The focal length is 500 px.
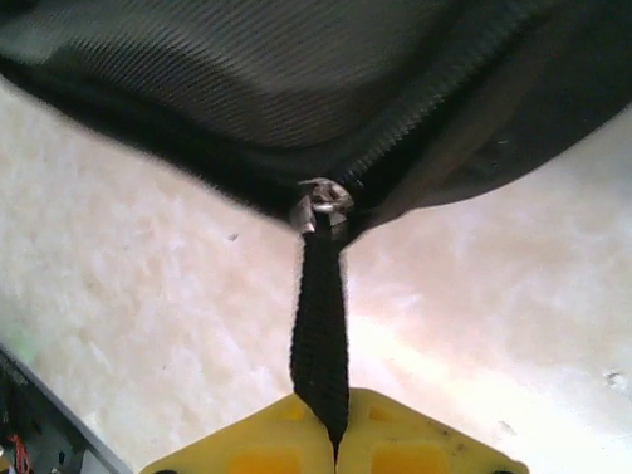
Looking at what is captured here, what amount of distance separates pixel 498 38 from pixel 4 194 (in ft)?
1.337

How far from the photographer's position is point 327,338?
84 millimetres

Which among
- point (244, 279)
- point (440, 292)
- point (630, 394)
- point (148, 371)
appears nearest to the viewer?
point (630, 394)

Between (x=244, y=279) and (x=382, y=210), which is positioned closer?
(x=382, y=210)

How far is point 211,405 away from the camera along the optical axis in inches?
10.73

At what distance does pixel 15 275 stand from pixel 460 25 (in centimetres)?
40.0

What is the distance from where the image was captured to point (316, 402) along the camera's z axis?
0.079 meters

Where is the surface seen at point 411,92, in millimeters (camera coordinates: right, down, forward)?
(17, -26, 88)

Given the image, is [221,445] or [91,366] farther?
[91,366]

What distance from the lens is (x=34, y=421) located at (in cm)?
36.7

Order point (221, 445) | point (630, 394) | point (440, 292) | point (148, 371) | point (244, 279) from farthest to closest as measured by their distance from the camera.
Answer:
point (148, 371), point (244, 279), point (440, 292), point (630, 394), point (221, 445)

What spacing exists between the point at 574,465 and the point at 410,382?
0.065 m

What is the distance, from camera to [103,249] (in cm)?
31.8

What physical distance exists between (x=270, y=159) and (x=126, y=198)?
0.726ft

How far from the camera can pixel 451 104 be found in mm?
85

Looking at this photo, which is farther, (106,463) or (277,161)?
(106,463)

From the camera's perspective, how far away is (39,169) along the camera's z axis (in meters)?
0.353

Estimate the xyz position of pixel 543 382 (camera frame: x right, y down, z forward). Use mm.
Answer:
(82, 53, 175)

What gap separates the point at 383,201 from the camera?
0.320ft

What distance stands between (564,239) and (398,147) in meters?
0.106

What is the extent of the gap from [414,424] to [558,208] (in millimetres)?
121

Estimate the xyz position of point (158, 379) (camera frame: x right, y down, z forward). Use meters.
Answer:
(-0.093, 0.084, 0.297)

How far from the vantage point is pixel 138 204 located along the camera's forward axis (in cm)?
29.5
